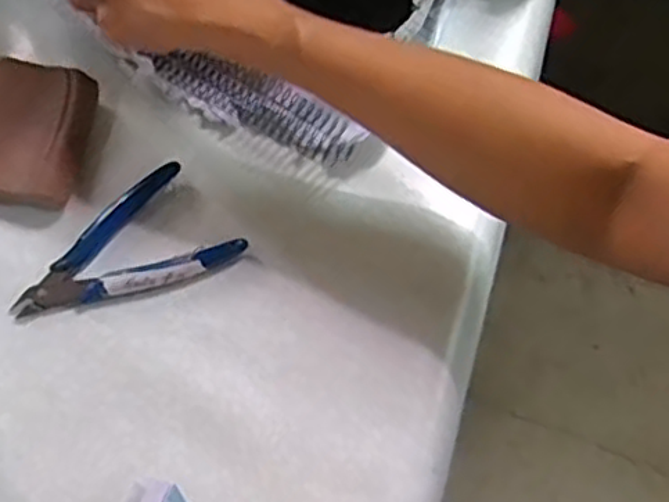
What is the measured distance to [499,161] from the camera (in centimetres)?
39.3

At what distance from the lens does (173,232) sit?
1.528 feet

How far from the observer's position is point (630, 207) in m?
0.35

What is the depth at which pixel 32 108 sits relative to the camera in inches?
18.77

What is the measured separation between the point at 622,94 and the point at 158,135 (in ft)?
4.02

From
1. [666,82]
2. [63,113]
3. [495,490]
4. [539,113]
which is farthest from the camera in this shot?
[666,82]

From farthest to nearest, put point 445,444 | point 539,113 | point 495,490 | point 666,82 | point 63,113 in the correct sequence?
point 666,82 > point 495,490 > point 63,113 > point 445,444 > point 539,113

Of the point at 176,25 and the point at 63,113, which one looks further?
the point at 63,113

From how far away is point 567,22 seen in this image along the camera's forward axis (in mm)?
1460

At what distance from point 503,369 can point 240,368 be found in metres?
0.96

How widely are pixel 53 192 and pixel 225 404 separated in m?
0.16

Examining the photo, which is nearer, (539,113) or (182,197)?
(539,113)

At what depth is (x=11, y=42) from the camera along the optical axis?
525mm

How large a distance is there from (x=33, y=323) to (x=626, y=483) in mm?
1090

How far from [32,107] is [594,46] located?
1227 mm

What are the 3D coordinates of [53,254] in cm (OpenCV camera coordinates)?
(-15.7, 0.2, 45.6)

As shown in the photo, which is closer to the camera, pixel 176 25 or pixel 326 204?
pixel 176 25

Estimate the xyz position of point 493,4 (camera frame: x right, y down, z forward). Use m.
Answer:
(0.109, -0.169, 0.554)

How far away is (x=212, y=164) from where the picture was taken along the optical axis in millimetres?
490

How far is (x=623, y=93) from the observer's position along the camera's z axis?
151.1 cm

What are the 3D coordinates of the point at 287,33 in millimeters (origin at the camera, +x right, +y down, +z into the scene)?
(-23, -107, 398)

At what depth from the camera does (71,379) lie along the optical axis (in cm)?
42.4

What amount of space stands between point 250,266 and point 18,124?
159 millimetres
